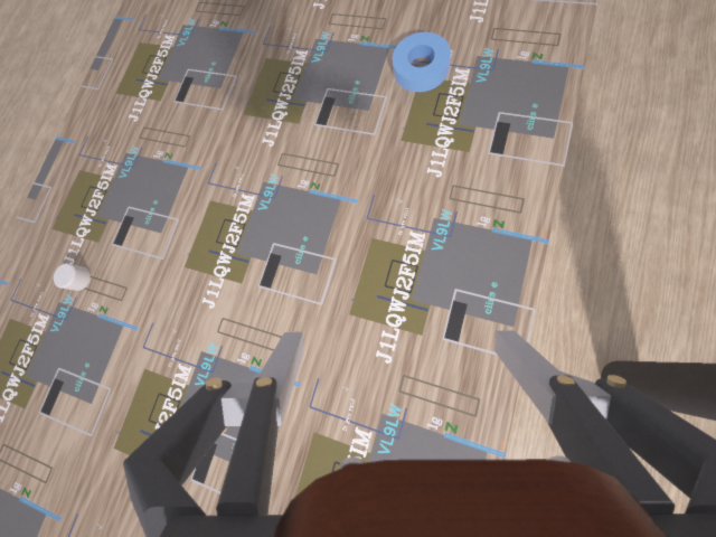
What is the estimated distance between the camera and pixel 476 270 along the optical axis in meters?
0.380

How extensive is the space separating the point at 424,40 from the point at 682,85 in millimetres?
1013

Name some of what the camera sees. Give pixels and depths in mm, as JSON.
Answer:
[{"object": "cylinder", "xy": [72, 276], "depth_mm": 437}]

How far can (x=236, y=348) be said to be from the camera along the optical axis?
40.5cm

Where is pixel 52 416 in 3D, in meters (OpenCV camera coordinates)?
(-0.358, 0.174, 0.424)

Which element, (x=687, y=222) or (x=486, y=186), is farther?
(x=687, y=222)

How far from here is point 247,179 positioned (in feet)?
1.490

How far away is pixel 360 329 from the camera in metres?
0.386

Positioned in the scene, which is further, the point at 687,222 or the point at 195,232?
the point at 687,222

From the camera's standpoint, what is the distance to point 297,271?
41.4cm

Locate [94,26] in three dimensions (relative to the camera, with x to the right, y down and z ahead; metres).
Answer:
(-1.059, -0.973, 1.456)

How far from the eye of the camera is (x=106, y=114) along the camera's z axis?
520mm

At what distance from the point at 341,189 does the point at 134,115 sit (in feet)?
1.082

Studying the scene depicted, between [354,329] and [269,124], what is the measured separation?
0.286m

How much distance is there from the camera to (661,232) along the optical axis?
0.918 meters

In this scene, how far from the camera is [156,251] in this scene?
0.453m

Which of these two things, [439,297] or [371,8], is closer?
[439,297]

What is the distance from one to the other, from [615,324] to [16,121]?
2146 mm
